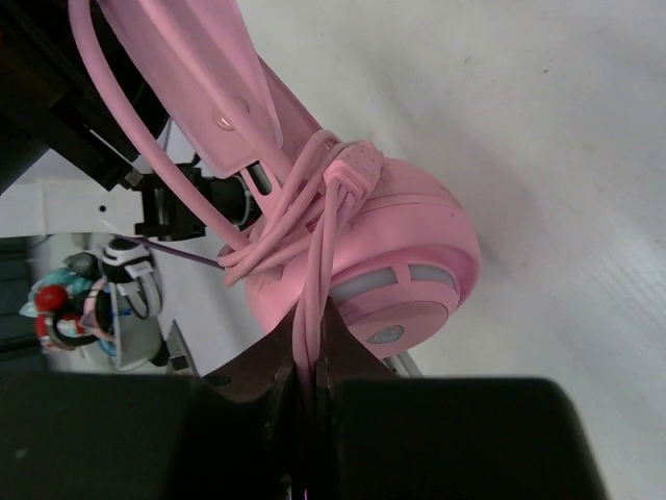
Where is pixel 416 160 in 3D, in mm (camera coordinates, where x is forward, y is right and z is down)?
(326, 67, -76)

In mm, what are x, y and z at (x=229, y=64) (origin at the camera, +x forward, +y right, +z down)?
(137, -35, -65)

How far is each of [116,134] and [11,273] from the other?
9.669 ft

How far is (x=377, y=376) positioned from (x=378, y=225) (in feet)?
0.261

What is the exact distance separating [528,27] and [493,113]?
52 millimetres

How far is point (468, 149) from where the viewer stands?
28.9 centimetres

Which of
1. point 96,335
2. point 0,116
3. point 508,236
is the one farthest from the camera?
point 96,335

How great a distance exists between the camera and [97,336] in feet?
3.868

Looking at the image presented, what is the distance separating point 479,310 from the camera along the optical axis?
0.298 meters

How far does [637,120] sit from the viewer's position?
21.1 centimetres

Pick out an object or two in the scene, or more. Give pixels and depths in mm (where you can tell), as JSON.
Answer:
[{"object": "round ear cup", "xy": [401, 261], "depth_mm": 154}, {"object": "thin pink cable", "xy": [310, 314]}]

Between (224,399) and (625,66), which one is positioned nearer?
(224,399)

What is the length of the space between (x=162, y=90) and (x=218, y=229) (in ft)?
0.177

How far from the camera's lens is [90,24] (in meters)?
0.132

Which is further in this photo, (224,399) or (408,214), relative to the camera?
(408,214)

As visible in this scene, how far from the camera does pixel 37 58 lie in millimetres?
131

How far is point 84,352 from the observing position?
4.150 ft

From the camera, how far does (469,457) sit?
3.0 centimetres
